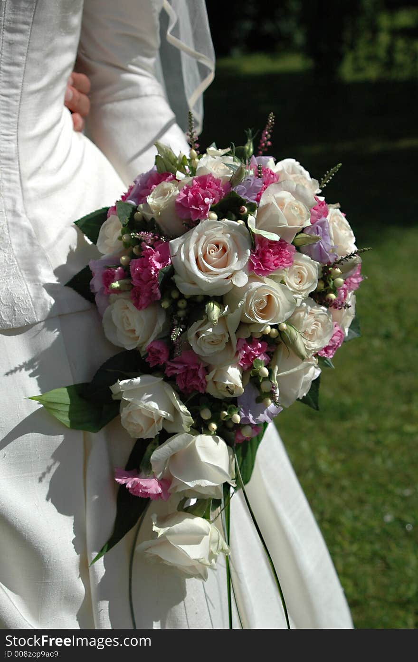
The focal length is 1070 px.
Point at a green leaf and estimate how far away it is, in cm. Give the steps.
Location: (127, 503)
Opposite edges: (91, 564), (144, 440)
Apparent size = √((144 - 91)² + (564 - 440)²) = 135 px
Actual size ≈ 11.2 cm
Distance from the camera = focal length × actual size / apparent size = 1070 × 11.2 / 135 = 88.8 cm
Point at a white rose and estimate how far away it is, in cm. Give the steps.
Location: (185, 543)
Opposite edges: (140, 542), (228, 552)
Apparent size = √((228 - 140)² + (552 - 542)²) = 89 px
Actual size ≈ 7.1 cm
Distance from the camera = focal length × actual size / apparent size = 1070 × 7.1 / 89 = 85.4 cm
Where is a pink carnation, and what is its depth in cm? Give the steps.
Location: (148, 274)
Opposite edges: (138, 310), (158, 242)
Apparent size = √((158 - 138)² + (310 - 242)²) = 71 px
Actual size ≈ 5.7 cm
Distance from the camera = focal length × actual size / apparent size = 1070 × 5.7 / 71 = 85.9 cm
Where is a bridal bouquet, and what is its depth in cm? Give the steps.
Location: (209, 330)
Opposite edges: (149, 555), (271, 115)
Apparent size = √((271 - 149)² + (555 - 115)²) = 457 px
Actual size ≈ 37.0 cm
Distance from the camera = focal length × actual size / apparent size = 1070 × 37.0 / 457 = 86.6 cm
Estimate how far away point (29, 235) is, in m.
0.883
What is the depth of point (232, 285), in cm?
84.6
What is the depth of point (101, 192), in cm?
95.3
